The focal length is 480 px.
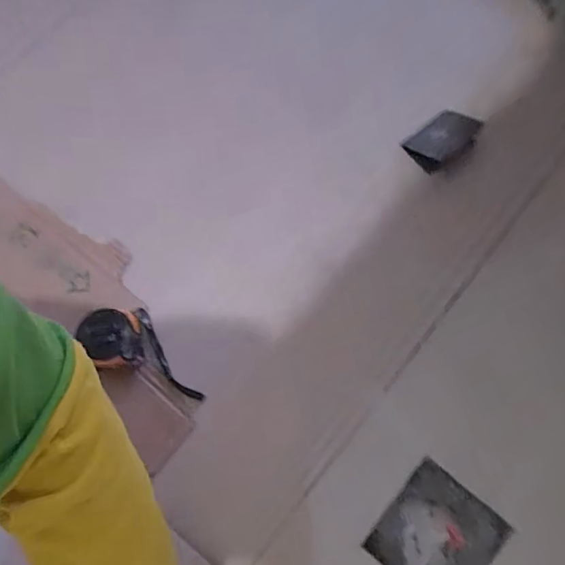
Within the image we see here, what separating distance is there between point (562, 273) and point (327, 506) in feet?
1.143

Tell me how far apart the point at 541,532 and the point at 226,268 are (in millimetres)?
440

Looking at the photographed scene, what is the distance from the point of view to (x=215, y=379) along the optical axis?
1.648 ft

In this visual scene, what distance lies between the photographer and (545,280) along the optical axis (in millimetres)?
523

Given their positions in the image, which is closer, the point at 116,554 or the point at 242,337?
the point at 116,554

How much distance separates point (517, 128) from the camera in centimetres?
60.7

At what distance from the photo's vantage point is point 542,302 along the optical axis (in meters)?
0.527

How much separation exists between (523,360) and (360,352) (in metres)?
0.187

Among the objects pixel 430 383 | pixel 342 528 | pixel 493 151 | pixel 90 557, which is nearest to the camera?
pixel 90 557

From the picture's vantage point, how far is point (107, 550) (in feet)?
0.906

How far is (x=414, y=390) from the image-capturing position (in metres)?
0.517

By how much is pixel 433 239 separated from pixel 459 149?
0.382 ft

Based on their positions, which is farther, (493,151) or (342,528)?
(493,151)

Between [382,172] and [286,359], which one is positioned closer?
[286,359]

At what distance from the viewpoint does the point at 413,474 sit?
0.484 meters

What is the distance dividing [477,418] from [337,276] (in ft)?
0.731

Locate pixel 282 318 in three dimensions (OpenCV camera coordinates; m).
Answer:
(0.000, 0.038, 0.514)

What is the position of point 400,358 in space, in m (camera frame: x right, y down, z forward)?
(0.125, 0.080, 0.511)

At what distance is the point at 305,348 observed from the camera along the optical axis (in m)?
0.508

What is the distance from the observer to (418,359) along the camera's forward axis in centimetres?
51.7

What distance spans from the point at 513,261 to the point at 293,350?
0.258m

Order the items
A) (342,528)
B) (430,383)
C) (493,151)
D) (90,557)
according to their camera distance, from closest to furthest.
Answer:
1. (90,557)
2. (342,528)
3. (430,383)
4. (493,151)

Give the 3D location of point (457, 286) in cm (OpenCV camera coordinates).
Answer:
(18.9, 0.5, 52.5)
